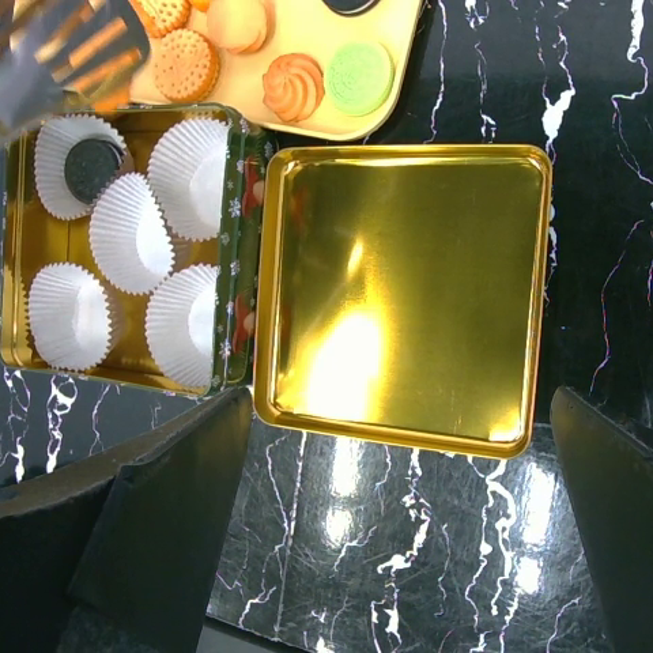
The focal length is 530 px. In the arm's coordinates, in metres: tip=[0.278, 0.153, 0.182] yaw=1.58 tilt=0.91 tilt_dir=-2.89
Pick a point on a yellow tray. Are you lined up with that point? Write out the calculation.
Yellow tray: at (402, 282)
Going straight down, the gripper lands at: (488, 367)
Error right in the picture ~ -0.052 m
Error up in the picture ~ 0.051 m
Picture right, in the arm's axes = (cos(yaw), sin(yaw)) = (cos(1.58), sin(1.58)) = (-0.009, 1.000)
Picture up, in the arm's axes = (-sin(yaw), cos(yaw)) = (-1.000, -0.009)
Move = error right * picture right + error up * picture up = -0.052 * (-0.009, 1.000) + 0.051 * (-1.000, -0.009) = (-0.051, -0.052) m
Target = tip + move = (0.278, 0.153) + (-0.051, -0.052) = (0.227, 0.101) m
Length of the move = sqrt((-0.051)**2 + (-0.052)**2) = 0.073 m
Lined up (within 0.02 m)? 0.073 >= 0.02, so no
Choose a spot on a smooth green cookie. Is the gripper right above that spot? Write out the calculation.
Smooth green cookie: at (359, 78)
Going straight down, the gripper lands at: (488, 367)
Error right in the picture ~ -0.072 m
Error up in the picture ~ 0.173 m
Picture right, in the arm's axes = (cos(yaw), sin(yaw)) = (cos(1.58), sin(1.58)) = (-0.009, 1.000)
Picture up, in the arm's axes = (-sin(yaw), cos(yaw)) = (-1.000, -0.009)
Move = error right * picture right + error up * picture up = -0.072 * (-0.009, 1.000) + 0.173 * (-1.000, -0.009) = (-0.172, -0.074) m
Target = tip + move = (0.278, 0.153) + (-0.172, -0.074) = (0.106, 0.079) m
Length of the move = sqrt((-0.172)**2 + (-0.074)**2) = 0.187 m
Lined up (within 0.02 m)? 0.187 >= 0.02, so no
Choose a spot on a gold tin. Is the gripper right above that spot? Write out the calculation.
Gold tin: at (38, 241)
Going straight down, the gripper lands at: (488, 367)
Error right in the picture ~ -0.300 m
Error up in the picture ~ 0.085 m
Picture right, in the arm's axes = (cos(yaw), sin(yaw)) = (cos(1.58), sin(1.58)) = (-0.009, 1.000)
Picture up, in the arm's axes = (-sin(yaw), cos(yaw)) = (-1.000, -0.009)
Move = error right * picture right + error up * picture up = -0.300 * (-0.009, 1.000) + 0.085 * (-1.000, -0.009) = (-0.082, -0.301) m
Target = tip + move = (0.278, 0.153) + (-0.082, -0.301) = (0.196, -0.148) m
Length of the move = sqrt((-0.082)**2 + (-0.301)**2) = 0.312 m
Lined up (within 0.02 m)? 0.312 >= 0.02, so no
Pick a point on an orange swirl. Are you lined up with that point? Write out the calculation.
Orange swirl: at (293, 78)
Going straight down, the gripper lands at: (488, 367)
Error right in the picture ~ -0.114 m
Error up in the picture ~ 0.177 m
Picture right, in the arm's axes = (cos(yaw), sin(yaw)) = (cos(1.58), sin(1.58)) = (-0.009, 1.000)
Picture up, in the arm's axes = (-sin(yaw), cos(yaw)) = (-1.000, -0.009)
Move = error right * picture right + error up * picture up = -0.114 * (-0.009, 1.000) + 0.177 * (-1.000, -0.009) = (-0.176, -0.116) m
Target = tip + move = (0.278, 0.153) + (-0.176, -0.116) = (0.102, 0.037) m
Length of the move = sqrt((-0.176)**2 + (-0.116)**2) = 0.211 m
Lined up (within 0.02 m)? 0.211 >= 0.02, so no
